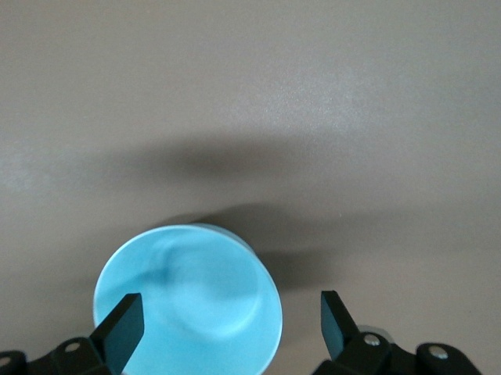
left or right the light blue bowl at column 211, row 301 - Left
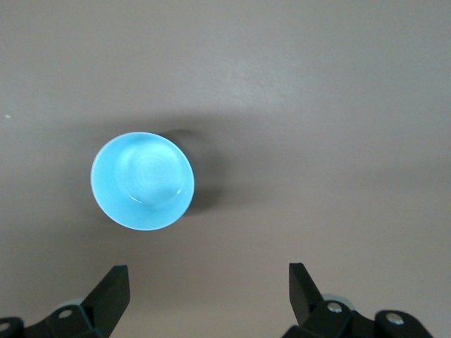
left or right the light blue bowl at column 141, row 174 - Left
